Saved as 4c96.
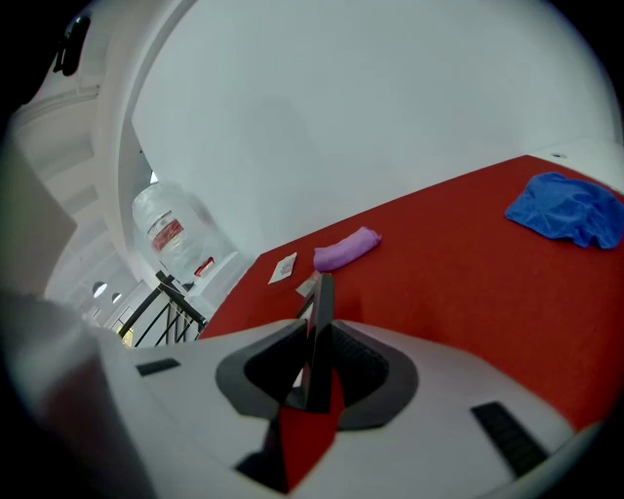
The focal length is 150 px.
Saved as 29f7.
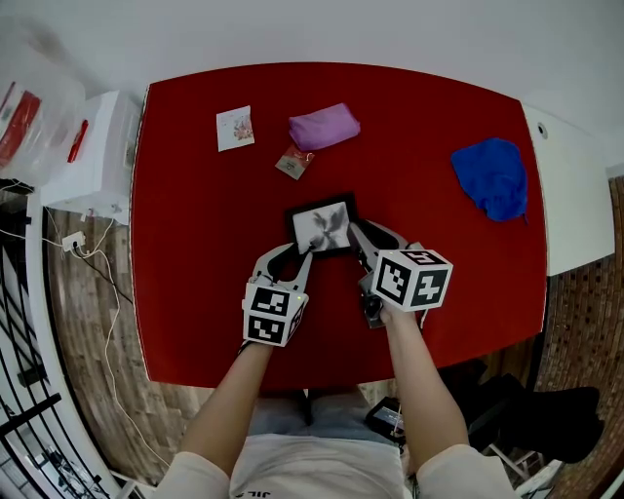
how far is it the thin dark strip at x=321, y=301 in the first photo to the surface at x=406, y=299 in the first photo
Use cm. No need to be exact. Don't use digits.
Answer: Twelve centimetres
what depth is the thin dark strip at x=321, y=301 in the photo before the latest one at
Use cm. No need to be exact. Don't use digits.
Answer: Thirteen centimetres
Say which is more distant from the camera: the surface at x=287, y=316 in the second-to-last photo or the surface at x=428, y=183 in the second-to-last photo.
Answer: The surface at x=428, y=183 in the second-to-last photo
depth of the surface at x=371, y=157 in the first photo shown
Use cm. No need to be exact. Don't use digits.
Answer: Thirty-seven centimetres
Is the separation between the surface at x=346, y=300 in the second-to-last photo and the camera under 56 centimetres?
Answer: Yep
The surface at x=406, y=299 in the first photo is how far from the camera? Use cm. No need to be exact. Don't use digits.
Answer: Seventeen centimetres
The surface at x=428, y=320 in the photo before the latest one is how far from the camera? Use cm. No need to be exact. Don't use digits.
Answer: Thirteen centimetres
